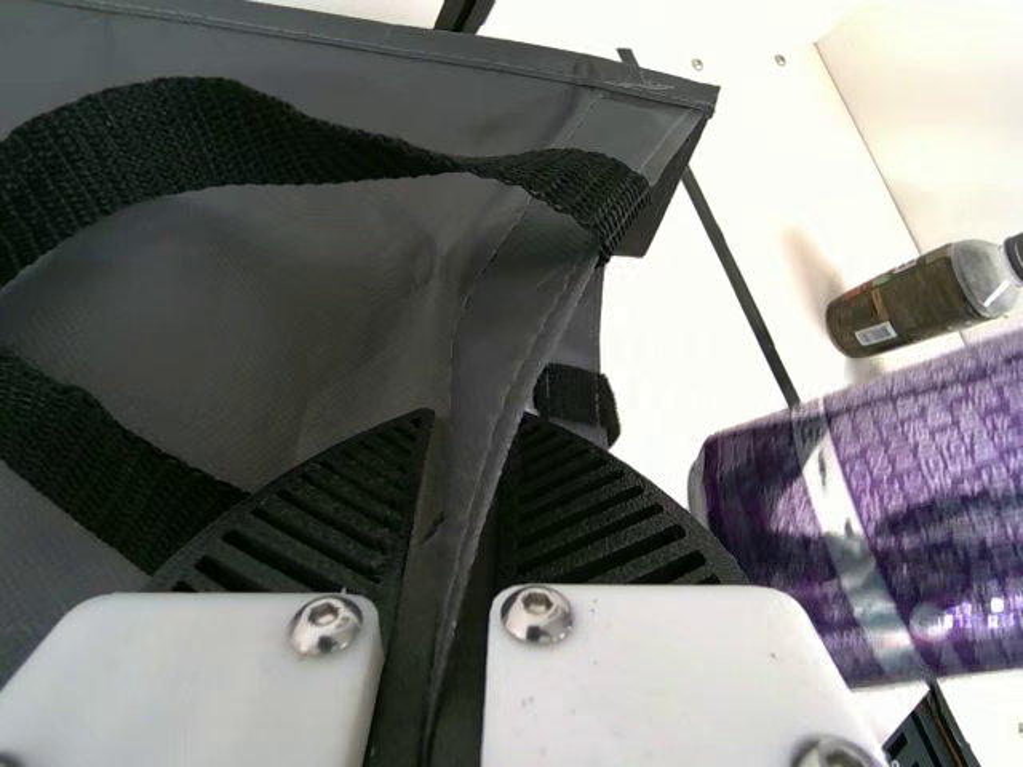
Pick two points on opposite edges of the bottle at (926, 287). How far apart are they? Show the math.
Actual size ~ 6.4 cm
Edges: (917, 259), (942, 333)
Size in the image = sqrt((942 - 917)**2 + (333 - 259)**2) = 78 px
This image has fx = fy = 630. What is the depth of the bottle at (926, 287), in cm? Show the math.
Depth = focal length * actual size / size in the image = 630 * 6.4 / 78 = 51.7 cm
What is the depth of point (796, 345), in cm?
55.2
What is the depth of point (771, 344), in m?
0.537
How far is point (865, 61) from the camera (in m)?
0.681
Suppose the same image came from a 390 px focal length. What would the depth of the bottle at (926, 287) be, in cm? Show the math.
Depth = focal length * actual size / size in the image = 390 * 6.4 / 78 = 32.0 cm
